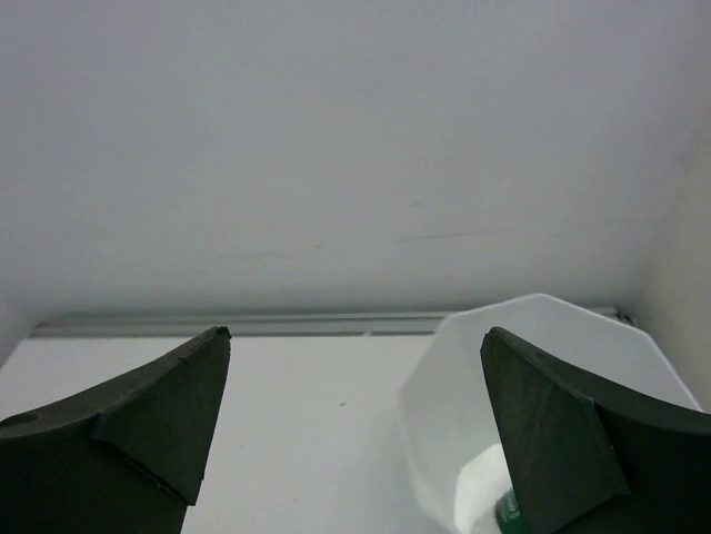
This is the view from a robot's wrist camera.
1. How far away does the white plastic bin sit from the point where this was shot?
0.558 metres
